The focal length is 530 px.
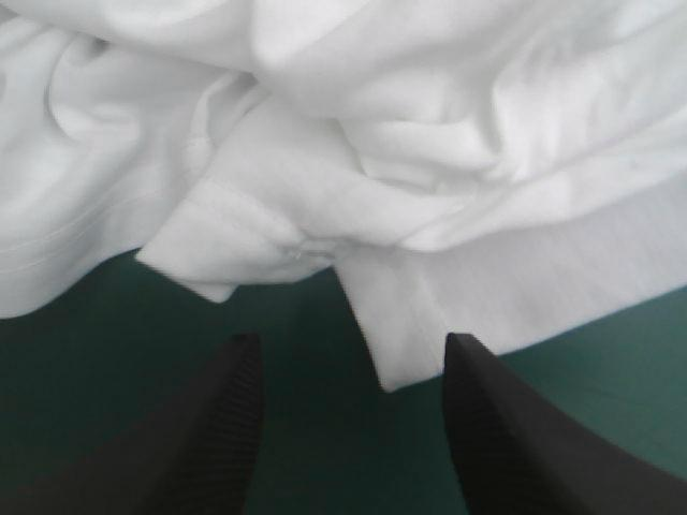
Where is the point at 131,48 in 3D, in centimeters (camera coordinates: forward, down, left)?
(14.7, -5.1, 5.8)

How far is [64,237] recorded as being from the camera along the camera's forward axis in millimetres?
148

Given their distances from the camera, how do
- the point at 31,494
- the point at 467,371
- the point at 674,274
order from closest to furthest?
the point at 31,494
the point at 467,371
the point at 674,274

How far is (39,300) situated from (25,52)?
70 mm

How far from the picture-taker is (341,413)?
0.156 meters

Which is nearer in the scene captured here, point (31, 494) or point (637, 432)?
point (31, 494)

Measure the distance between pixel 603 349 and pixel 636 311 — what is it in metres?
0.013

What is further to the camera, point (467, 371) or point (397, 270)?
point (397, 270)

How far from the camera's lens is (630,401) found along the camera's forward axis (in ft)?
0.481

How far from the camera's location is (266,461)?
0.158 meters

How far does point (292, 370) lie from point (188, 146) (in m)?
0.073

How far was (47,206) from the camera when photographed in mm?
143

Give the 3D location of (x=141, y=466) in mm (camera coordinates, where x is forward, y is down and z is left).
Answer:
(70, 31, 26)

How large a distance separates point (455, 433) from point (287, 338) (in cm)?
6.3

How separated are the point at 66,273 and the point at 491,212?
11.8cm

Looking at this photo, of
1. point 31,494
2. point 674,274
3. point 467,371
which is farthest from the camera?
point 674,274

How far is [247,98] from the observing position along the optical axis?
152 millimetres

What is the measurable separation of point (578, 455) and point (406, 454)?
89 millimetres

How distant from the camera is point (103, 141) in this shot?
15.3 cm

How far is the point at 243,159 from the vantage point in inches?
5.58

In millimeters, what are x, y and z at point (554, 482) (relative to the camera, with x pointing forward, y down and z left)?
(65, 30, -26)

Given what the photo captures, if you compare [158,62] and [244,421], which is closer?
[244,421]

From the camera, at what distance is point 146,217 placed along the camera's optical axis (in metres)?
0.157
